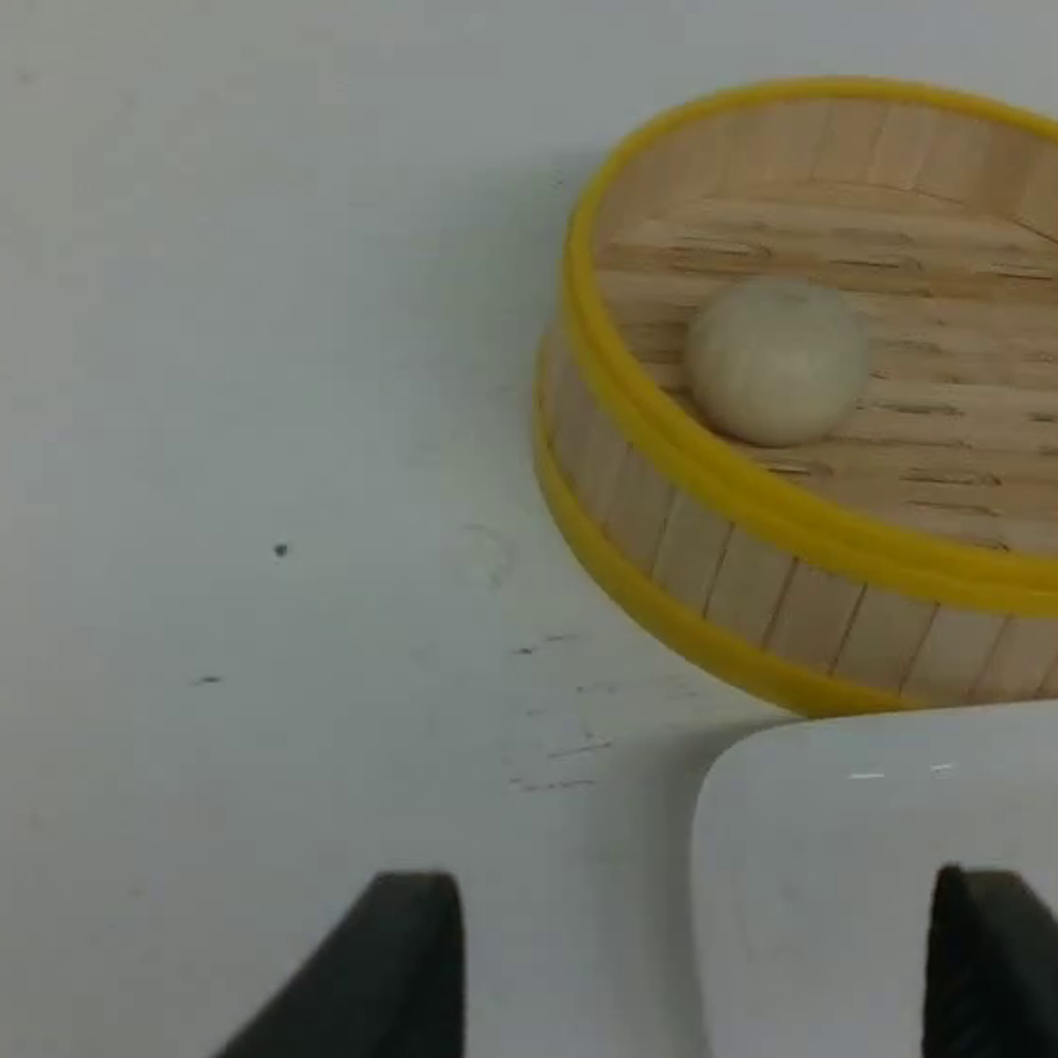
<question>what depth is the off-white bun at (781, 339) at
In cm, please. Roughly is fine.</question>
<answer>47 centimetres</answer>
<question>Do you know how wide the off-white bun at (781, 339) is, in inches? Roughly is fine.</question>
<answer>2 inches</answer>
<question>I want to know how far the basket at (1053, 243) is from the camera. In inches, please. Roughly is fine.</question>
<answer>23 inches</answer>
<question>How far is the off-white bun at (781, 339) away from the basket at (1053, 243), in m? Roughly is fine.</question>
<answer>0.16 metres</answer>
